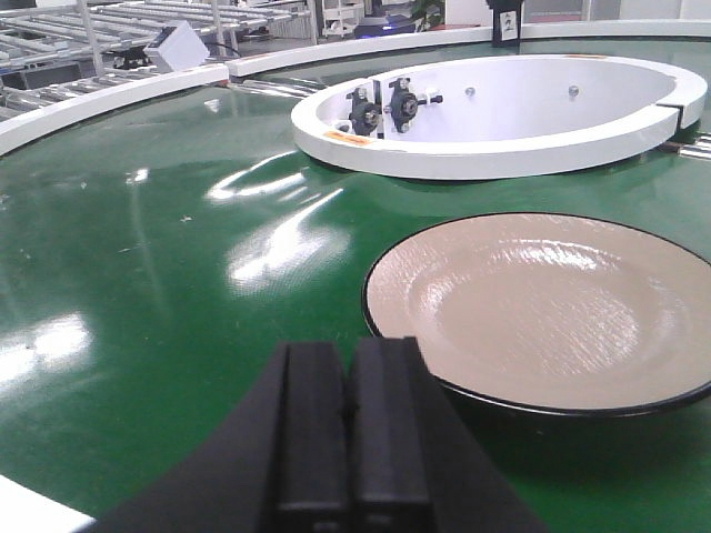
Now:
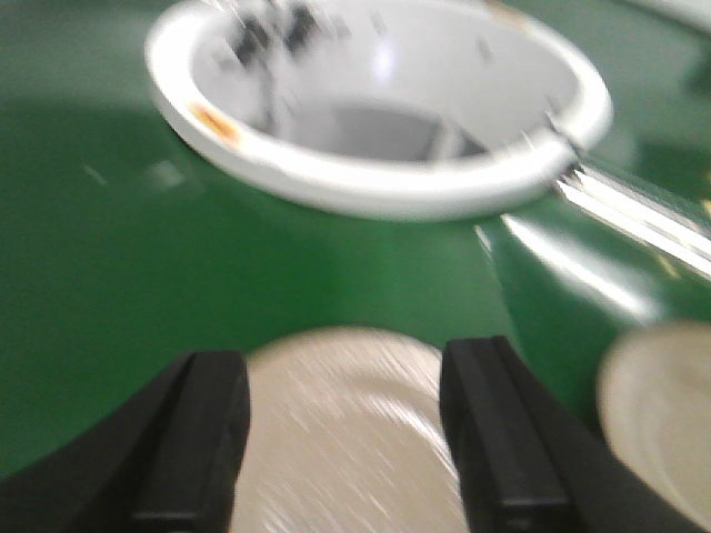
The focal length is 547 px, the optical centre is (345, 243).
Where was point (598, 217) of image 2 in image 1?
out of view
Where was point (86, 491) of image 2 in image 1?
on the gripper
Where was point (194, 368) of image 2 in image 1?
on the gripper
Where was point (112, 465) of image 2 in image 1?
on the gripper
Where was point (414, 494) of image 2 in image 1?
[585, 294]
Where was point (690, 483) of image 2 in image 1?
out of view
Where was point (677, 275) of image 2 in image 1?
out of view
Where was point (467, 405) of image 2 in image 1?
on the gripper
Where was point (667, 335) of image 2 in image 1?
out of view
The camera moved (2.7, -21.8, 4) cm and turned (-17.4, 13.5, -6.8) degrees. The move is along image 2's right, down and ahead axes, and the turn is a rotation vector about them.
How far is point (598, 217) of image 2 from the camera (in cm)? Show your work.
In image 1: out of view, so can't triangulate
Depth ~ 60.1 cm
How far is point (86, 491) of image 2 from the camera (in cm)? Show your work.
In image 1: it moves with the camera, so can't triangulate
Depth ~ 6.8 cm
